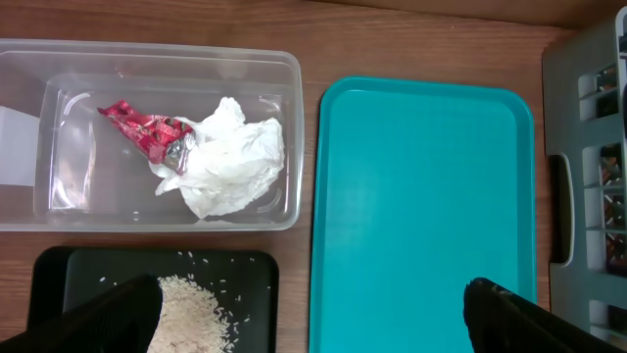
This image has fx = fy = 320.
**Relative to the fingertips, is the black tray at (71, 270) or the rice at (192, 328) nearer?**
The rice

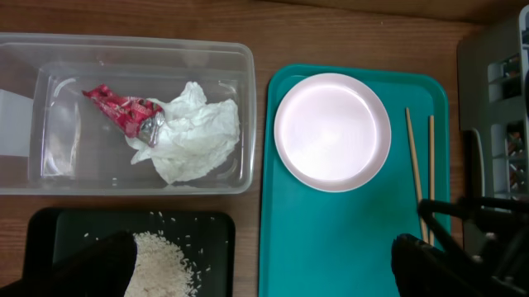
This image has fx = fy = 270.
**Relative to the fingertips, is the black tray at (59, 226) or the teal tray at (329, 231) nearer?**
The teal tray

